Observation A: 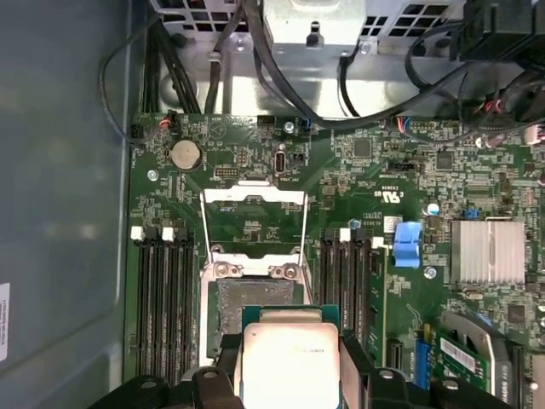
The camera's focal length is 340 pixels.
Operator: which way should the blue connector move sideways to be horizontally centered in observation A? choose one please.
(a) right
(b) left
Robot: b
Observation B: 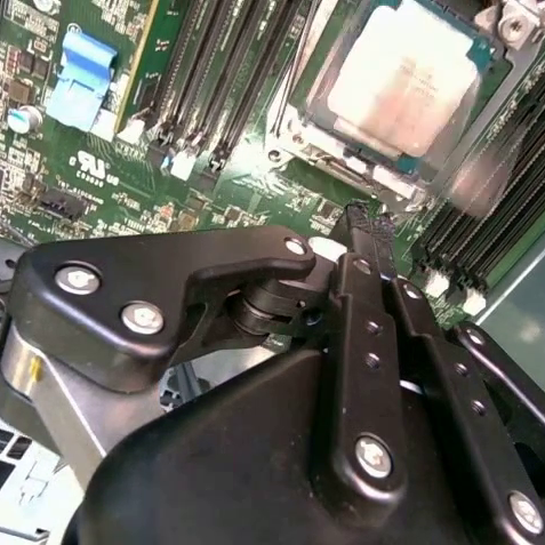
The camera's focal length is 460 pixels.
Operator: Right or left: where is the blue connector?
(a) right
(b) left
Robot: b
